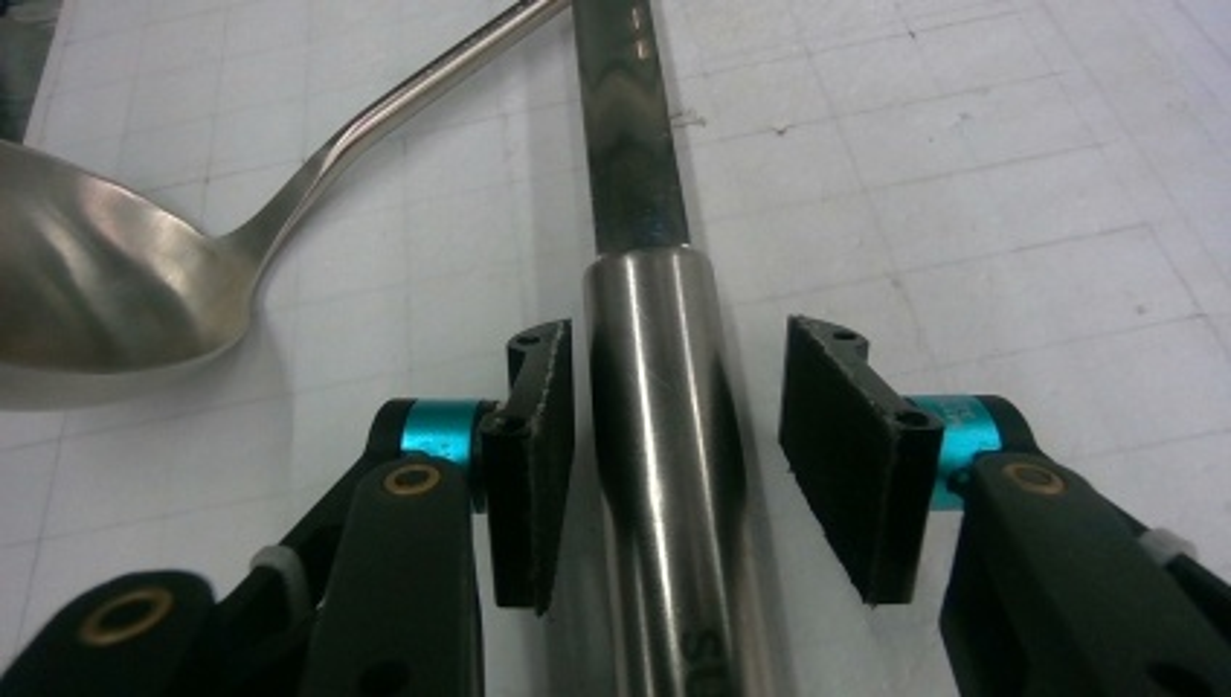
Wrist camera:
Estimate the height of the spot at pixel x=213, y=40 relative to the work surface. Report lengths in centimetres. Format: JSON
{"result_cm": 0.0}
